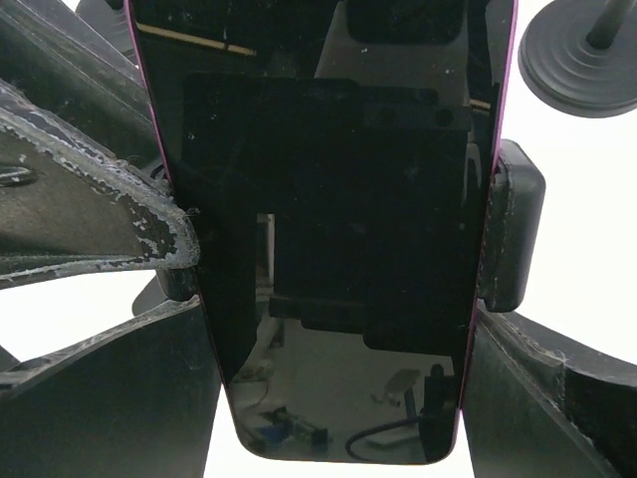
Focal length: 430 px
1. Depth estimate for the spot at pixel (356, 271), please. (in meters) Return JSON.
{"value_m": 0.101}
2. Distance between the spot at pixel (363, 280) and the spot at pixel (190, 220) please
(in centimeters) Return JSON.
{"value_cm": 4.1}
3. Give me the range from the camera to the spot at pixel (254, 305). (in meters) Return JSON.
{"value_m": 0.108}
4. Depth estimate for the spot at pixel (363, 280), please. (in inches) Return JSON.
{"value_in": 4.0}
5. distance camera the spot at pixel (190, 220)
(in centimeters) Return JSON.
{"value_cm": 9.6}
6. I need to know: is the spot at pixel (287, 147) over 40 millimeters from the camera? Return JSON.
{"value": true}
